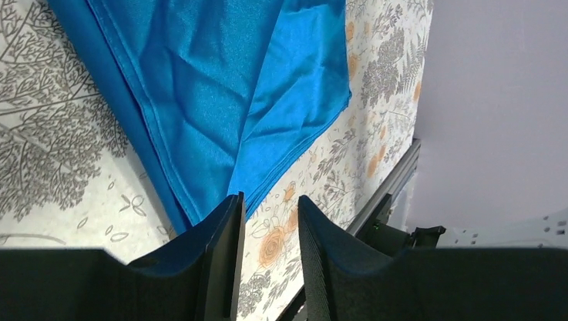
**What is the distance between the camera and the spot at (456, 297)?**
3.2 cm.

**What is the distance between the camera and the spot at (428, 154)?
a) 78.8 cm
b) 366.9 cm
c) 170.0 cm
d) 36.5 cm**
a)

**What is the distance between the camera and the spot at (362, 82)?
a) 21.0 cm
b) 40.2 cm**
b)

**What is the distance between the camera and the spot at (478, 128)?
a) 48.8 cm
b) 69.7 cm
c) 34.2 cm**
b)

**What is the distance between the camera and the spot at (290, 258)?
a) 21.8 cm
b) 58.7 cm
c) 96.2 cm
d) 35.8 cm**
d)

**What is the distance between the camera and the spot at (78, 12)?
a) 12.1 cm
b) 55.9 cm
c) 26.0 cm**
a)

